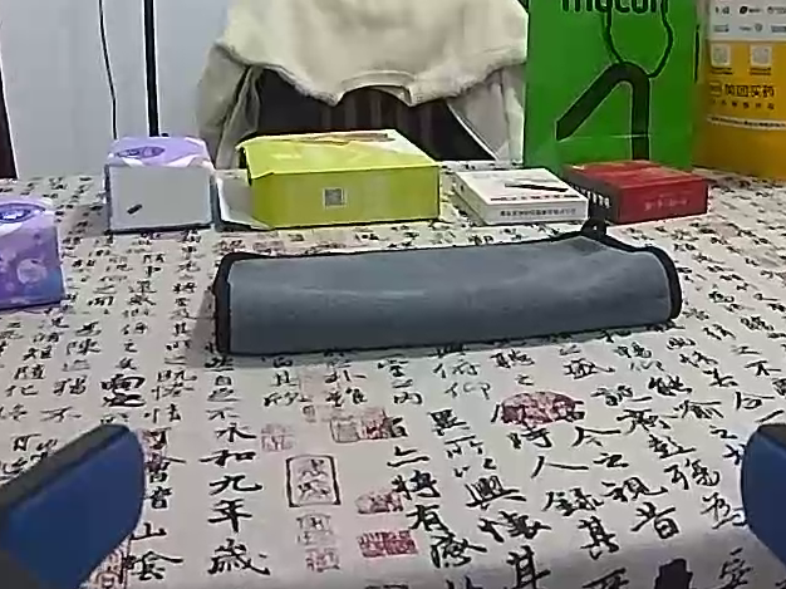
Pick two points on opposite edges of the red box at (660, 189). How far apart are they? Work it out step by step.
Real size: about 12.2 cm
Endpoints: (586, 194), (708, 187)
Size in pixels = sqrt((708 - 586)^2 + (194 - 187)^2) = 122 px
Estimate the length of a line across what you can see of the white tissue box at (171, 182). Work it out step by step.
Real size: about 10.1 cm
Endpoints: (105, 186), (214, 180)
Size in pixels = sqrt((214 - 105)^2 + (186 - 180)^2) = 109 px
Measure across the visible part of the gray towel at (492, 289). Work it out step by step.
Real size: about 29.6 cm
Endpoints: (214, 307), (677, 278)
Size in pixels = sqrt((677 - 214)^2 + (307 - 278)^2) = 464 px
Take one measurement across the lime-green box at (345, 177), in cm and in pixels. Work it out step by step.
Real size: about 17.7 cm
Endpoints: (247, 183), (439, 173)
Size in pixels = sqrt((439 - 247)^2 + (183 - 173)^2) = 192 px
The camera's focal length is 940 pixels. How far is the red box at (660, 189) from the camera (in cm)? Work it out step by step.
Distance from the camera = focal length * real size / size in pixels = 940 * 12.2 / 122 = 94.0 cm
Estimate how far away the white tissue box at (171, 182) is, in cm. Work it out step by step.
Distance from the camera = focal length * real size / size in pixels = 940 * 10.1 / 109 = 87.1 cm
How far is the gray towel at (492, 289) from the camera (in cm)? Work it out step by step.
Distance from the camera = focal length * real size / size in pixels = 940 * 29.6 / 464 = 60.0 cm
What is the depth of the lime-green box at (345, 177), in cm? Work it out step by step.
Distance from the camera = focal length * real size / size in pixels = 940 * 17.7 / 192 = 86.7 cm
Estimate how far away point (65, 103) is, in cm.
201.2
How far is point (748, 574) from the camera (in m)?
0.378
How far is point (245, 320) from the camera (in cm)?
54.6
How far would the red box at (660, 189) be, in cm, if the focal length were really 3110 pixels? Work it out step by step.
Distance from the camera = focal length * real size / size in pixels = 3110 * 12.2 / 122 = 311.0 cm
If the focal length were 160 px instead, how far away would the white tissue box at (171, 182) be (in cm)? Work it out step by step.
Distance from the camera = focal length * real size / size in pixels = 160 * 10.1 / 109 = 14.8 cm
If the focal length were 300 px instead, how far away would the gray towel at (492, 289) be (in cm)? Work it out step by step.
Distance from the camera = focal length * real size / size in pixels = 300 * 29.6 / 464 = 19.1 cm
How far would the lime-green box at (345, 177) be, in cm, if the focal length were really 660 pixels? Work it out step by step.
Distance from the camera = focal length * real size / size in pixels = 660 * 17.7 / 192 = 60.8 cm
